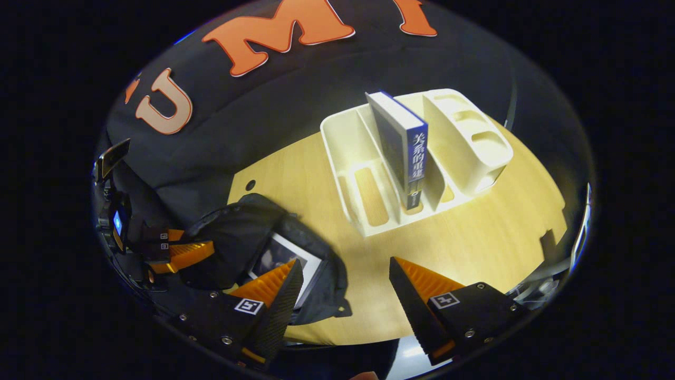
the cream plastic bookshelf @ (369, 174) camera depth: 420 mm
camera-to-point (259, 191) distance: 555 mm
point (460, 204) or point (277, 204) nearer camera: Point (460, 204)
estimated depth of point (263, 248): 369 mm
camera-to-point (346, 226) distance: 371 mm
